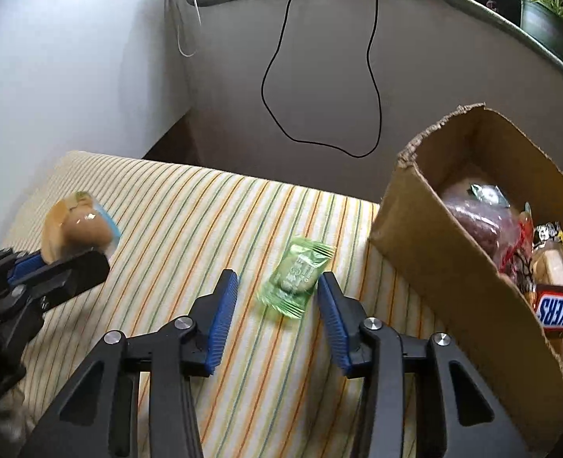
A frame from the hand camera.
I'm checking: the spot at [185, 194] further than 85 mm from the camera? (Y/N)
Y

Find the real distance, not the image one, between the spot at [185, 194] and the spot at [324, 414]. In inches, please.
About 6 in.

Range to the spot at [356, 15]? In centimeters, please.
It's 24 cm away.

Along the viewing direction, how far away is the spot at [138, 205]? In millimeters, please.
Looks like 155 mm.

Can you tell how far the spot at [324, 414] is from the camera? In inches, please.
Looks like 3 in.

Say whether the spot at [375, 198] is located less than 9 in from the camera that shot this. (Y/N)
N

